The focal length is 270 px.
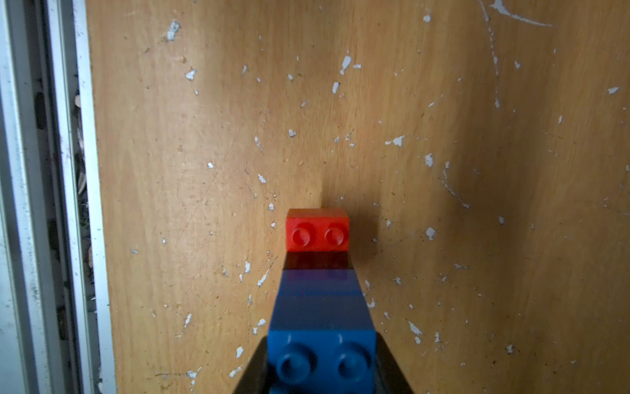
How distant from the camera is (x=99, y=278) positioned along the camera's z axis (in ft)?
0.69

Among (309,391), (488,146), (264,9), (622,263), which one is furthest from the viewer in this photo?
(622,263)

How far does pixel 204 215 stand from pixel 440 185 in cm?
16.6

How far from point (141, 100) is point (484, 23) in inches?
8.82

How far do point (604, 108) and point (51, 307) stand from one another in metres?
0.42

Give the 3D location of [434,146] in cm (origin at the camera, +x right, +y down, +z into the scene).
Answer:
(8.2, -3.2, 18.3)

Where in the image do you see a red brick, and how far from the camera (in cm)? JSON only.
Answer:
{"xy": [317, 230], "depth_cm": 12.1}

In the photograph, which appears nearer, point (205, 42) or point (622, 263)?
point (205, 42)

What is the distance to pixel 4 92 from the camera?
0.17 meters

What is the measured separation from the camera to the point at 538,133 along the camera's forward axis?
0.606 feet

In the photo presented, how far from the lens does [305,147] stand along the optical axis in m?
0.18

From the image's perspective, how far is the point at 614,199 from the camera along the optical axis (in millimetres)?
196

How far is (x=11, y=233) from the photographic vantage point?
7.24 inches

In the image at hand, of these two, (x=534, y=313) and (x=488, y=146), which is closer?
(x=488, y=146)

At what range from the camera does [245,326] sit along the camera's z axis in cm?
20.2

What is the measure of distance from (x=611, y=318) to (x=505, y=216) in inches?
4.99

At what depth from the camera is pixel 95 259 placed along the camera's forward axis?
20.7 cm

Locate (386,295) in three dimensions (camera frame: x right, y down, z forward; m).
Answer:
(0.055, 0.069, 0.202)
